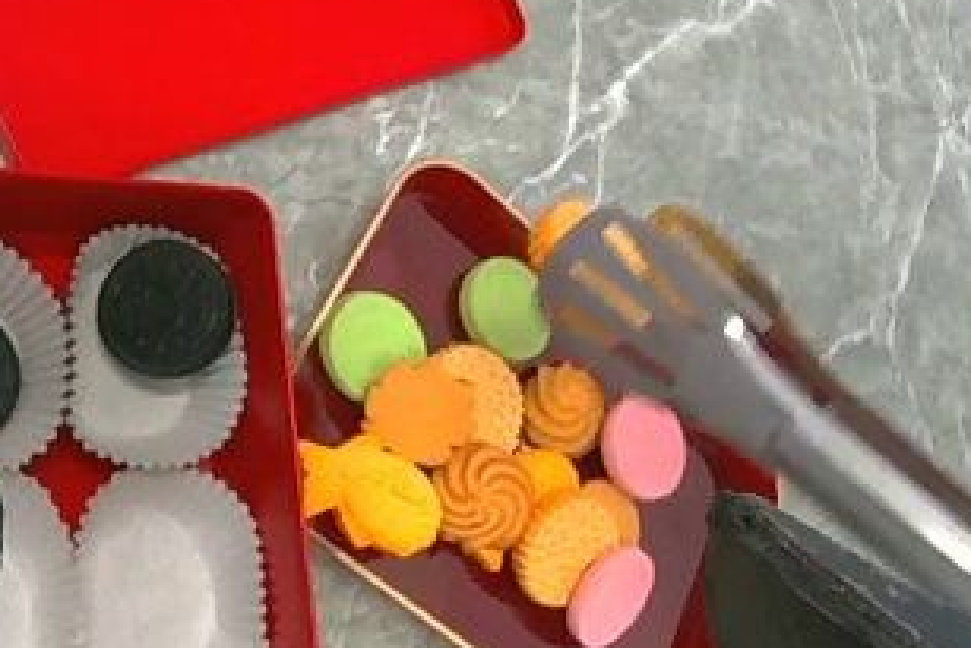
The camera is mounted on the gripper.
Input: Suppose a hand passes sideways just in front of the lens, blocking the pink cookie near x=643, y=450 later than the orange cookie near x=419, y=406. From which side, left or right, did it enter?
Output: left
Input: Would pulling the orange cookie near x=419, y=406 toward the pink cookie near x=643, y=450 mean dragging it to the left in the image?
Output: no
